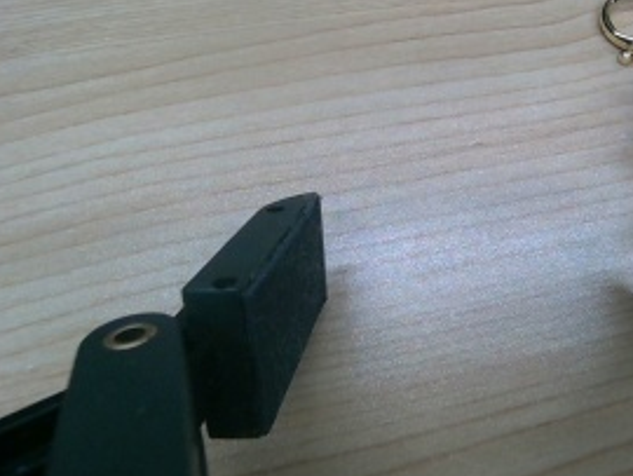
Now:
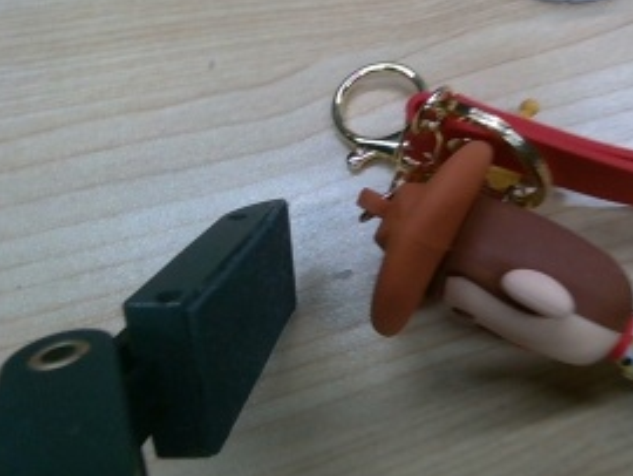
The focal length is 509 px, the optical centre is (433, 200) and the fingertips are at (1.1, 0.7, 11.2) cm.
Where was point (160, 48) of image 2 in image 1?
out of view
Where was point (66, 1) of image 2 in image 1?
out of view
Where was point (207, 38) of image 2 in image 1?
out of view
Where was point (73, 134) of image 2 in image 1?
[387, 28]
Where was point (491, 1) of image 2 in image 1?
out of view
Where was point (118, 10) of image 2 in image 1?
out of view
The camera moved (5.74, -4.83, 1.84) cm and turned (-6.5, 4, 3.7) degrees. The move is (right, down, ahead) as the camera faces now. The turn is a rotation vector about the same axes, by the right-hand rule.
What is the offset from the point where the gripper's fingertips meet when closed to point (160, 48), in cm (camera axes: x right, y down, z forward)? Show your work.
Match in image 1: out of view, so can't triangulate
Depth ≈ 12.9 cm
Right of the camera = (x - centre x) * depth / focal length = (160 - 433) * 12.9 / 509 = -6.9 cm
Down from the camera = (y - centre y) * depth / focal length = (48 - 200) * 12.9 / 509 = -3.9 cm
Offset = (right, down, depth) - fingertips = (-6.9, -3.9, 12.9) - (1.1, 0.7, 11.2) = (-8.0, -4.6, 1.7) cm
Between the fingers? no
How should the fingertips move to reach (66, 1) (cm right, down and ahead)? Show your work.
Match in image 1: out of view, so can't triangulate
Depth ≈ 13.3 cm
Right of the camera = (x - centre x) * depth / focal length = (66 - 433) * 13.3 / 509 = -9.6 cm
Down from the camera = (y - centre y) * depth / focal length = (1 - 200) * 13.3 / 509 = -5.2 cm
Offset = (right, down, depth) - fingertips = (-9.6, -5.2, 13.3) - (1.1, 0.7, 11.2) = (-10.7, -5.9, 2.1) cm
Between the fingers? no
